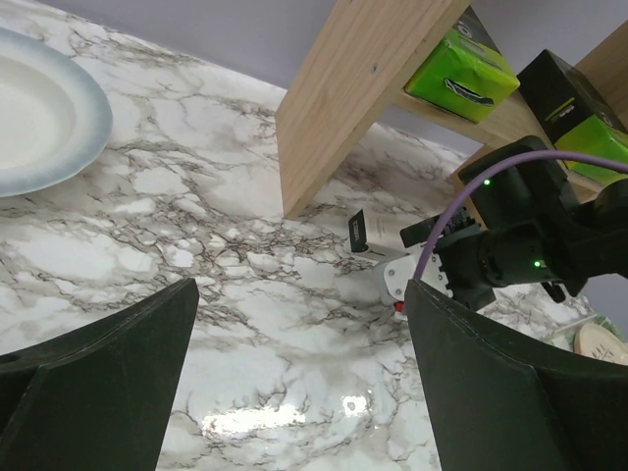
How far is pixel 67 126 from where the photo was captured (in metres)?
0.38

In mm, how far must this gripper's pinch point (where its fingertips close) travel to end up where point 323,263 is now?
337

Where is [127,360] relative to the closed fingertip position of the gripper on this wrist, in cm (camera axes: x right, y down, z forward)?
(-4.1, 1.2, -5.3)

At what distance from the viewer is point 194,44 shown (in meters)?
0.57

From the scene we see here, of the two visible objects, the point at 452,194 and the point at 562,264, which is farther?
the point at 452,194

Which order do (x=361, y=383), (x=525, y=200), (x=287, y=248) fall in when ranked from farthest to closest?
(x=287, y=248) → (x=361, y=383) → (x=525, y=200)

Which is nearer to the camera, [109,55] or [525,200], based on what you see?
[525,200]

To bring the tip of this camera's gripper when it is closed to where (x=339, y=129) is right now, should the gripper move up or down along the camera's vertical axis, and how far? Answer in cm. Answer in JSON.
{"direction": "up", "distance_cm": 13.6}

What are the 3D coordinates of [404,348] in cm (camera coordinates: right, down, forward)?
(11.0, 13.5, 47.8)

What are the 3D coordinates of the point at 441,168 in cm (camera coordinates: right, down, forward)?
(25.1, -14.5, 77.3)

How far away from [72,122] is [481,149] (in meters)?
0.65

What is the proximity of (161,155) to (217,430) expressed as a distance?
1.001ft

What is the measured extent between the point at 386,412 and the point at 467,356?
0.37 m

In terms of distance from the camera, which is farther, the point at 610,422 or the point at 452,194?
the point at 452,194

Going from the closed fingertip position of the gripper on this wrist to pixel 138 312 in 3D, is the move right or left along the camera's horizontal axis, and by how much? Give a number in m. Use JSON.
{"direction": "left", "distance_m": 0.044}

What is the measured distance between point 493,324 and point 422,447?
38.6cm

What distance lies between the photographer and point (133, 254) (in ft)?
1.22

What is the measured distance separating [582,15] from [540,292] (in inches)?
18.81

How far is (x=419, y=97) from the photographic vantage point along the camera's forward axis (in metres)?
0.35

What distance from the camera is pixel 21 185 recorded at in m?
0.32

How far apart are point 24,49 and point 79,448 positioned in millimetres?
464

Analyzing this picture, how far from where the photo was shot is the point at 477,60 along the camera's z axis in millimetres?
332

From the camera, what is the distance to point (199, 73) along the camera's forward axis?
1.837ft

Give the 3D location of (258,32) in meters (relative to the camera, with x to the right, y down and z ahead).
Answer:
(-0.086, -0.309, 0.568)

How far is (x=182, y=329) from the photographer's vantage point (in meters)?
0.13

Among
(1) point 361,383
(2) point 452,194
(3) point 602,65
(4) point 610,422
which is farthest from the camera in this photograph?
(2) point 452,194

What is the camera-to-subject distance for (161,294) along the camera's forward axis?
0.12 metres
